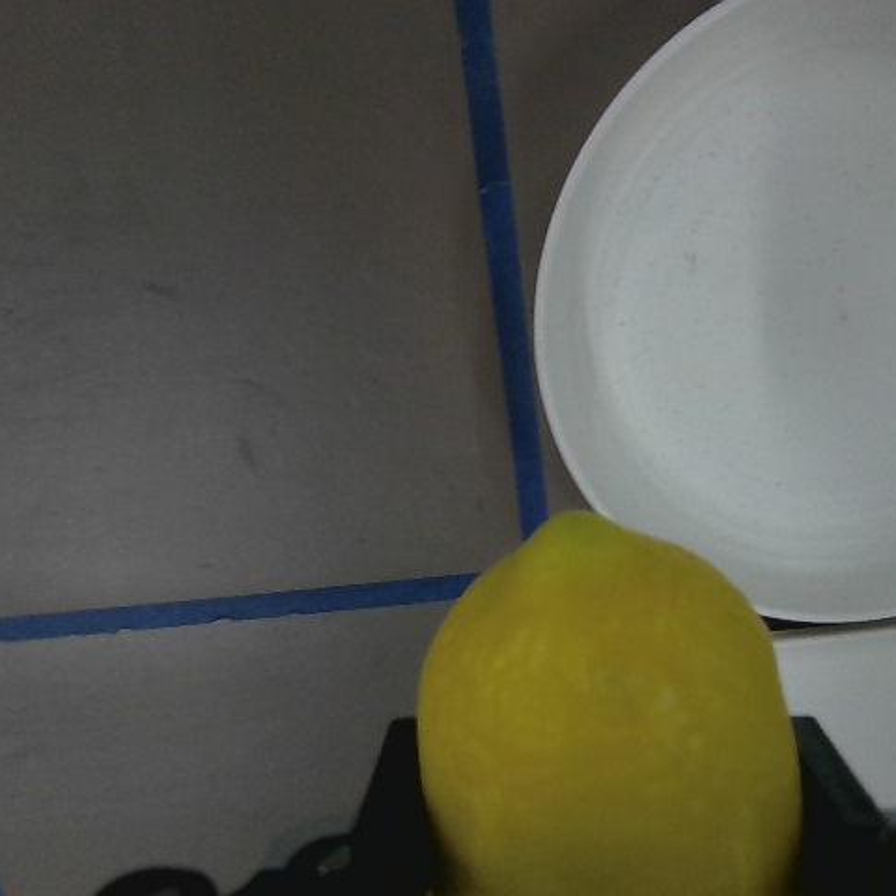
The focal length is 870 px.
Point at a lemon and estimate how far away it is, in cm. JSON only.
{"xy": [605, 742], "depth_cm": 11.8}
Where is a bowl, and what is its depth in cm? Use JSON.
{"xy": [835, 297], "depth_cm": 27.8}
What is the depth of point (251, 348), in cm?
28.0
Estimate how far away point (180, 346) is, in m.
0.28
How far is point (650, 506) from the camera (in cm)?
28.9
